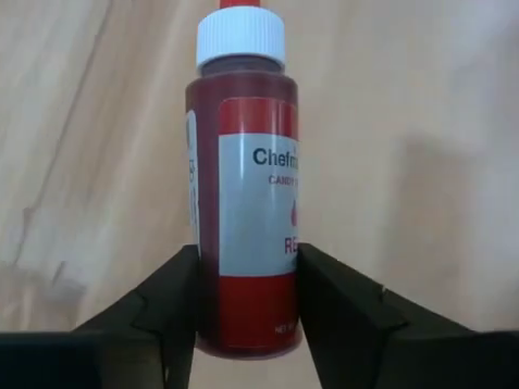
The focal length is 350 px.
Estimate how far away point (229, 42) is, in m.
0.095
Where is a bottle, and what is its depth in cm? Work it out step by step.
Location: (243, 92)
Edges: (189, 179), (298, 178)
Size in pixels = √((298 - 189)² + (179 - 178)²) = 109 px
Physical size ≈ 3.0 cm
Depth = focal length × physical size / size in pixels = 350 × 3.0 / 109 = 9.6 cm
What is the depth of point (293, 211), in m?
0.096
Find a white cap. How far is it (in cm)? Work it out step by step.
Location: (241, 30)
Edges: (198, 37), (284, 36)
Size in pixels = √((284 - 198)² + (37 - 36)²) = 86 px
Physical size ≈ 2.5 cm
Depth = focal length × physical size / size in pixels = 350 × 2.5 / 86 = 10.2 cm
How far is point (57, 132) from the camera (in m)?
0.163
